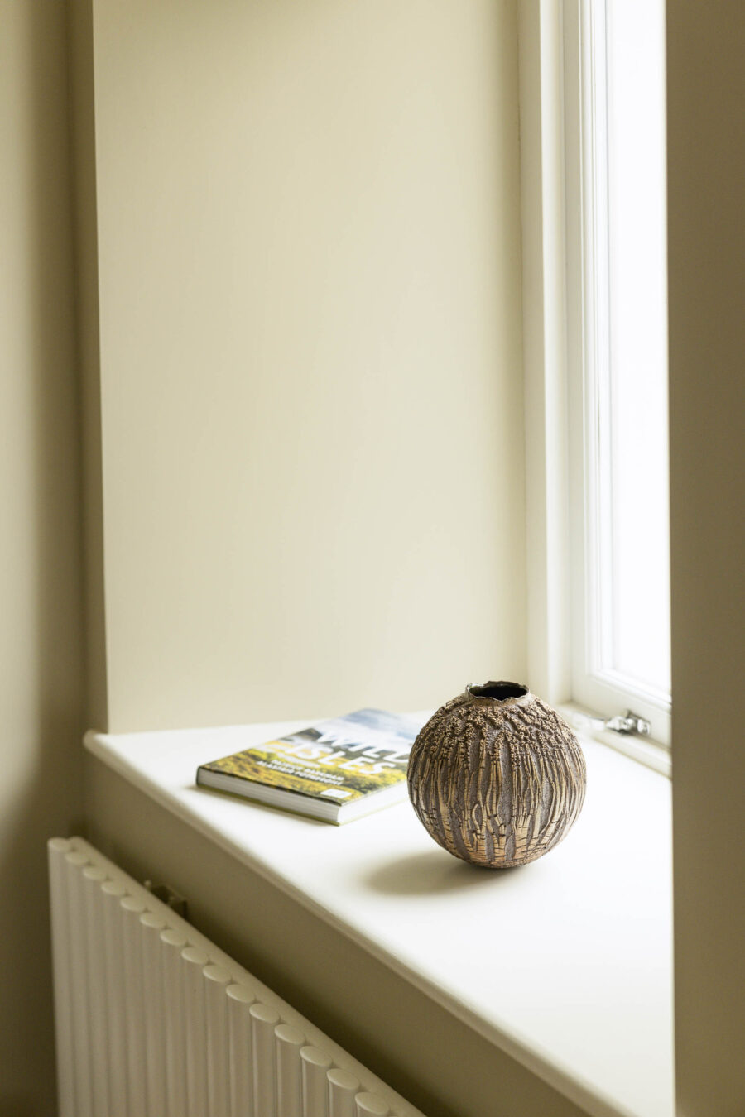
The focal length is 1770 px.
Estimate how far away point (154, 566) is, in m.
1.930
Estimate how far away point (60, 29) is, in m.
1.931
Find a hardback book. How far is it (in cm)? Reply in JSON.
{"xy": [324, 768], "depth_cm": 176.4}
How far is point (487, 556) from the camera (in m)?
2.053
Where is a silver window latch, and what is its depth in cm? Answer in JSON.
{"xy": [616, 723], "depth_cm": 189.4}
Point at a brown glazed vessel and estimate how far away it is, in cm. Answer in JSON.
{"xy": [497, 775], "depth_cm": 146.8}
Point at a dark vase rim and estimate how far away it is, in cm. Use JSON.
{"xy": [501, 692], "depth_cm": 156.3}
